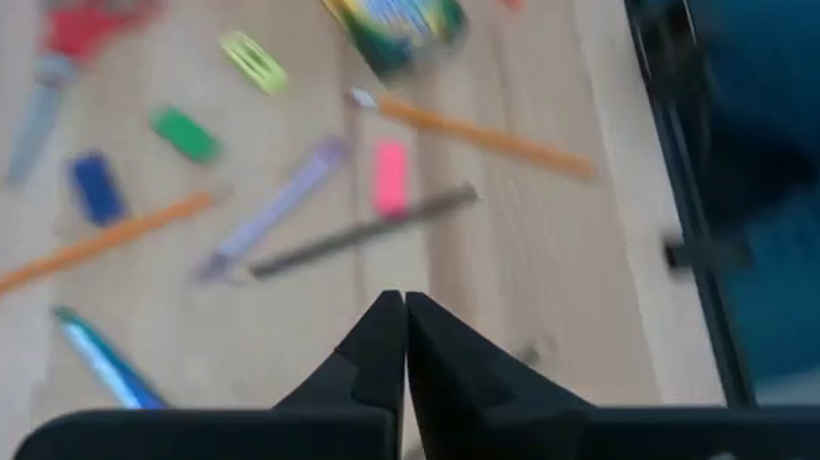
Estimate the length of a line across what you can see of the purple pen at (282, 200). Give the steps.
Real size ≈ 13.1 cm
Edge pixels: (204, 279), (344, 140)
Apparent size = √((344 − 204)² + (279 − 140)²) = 197 px
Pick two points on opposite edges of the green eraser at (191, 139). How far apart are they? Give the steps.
Real size ≈ 5.2 cm
Edge pixels: (156, 112), (214, 157)
Apparent size = √((214 − 156)² + (157 − 112)²) = 73 px
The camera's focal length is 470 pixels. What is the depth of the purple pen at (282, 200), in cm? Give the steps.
Depth = focal length × real size ÷ apparent size = 470 × 13.1 ÷ 197 = 31.3 cm
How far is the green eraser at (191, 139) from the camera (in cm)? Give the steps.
Depth = focal length × real size ÷ apparent size = 470 × 5.2 ÷ 73 = 33.5 cm
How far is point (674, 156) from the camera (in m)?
0.341
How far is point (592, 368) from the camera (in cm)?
29.8
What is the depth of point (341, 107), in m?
0.335
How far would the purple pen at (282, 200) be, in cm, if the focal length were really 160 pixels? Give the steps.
Depth = focal length × real size ÷ apparent size = 160 × 13.1 ÷ 197 = 10.6 cm
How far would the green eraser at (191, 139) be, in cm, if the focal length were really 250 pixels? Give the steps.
Depth = focal length × real size ÷ apparent size = 250 × 5.2 ÷ 73 = 17.8 cm
